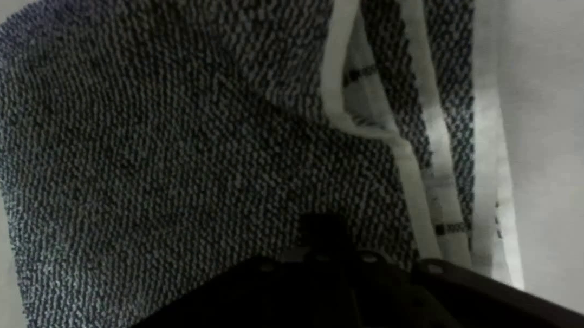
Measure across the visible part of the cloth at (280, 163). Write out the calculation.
True span ≈ 21.6 cm
Endpoints: (4, 203), (477, 136)
Span in the image = √((477 - 4)² + (203 - 136)²) = 478 px
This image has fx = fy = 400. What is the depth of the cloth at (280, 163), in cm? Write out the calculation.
Depth = focal length × true span / span in the image = 400 × 21.6 / 478 = 18.1 cm
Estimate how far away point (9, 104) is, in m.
0.188
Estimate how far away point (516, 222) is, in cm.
16.9
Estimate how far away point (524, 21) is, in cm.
16.2
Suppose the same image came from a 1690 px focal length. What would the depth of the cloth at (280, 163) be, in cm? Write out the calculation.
Depth = focal length × true span / span in the image = 1690 × 21.6 / 478 = 76.4 cm
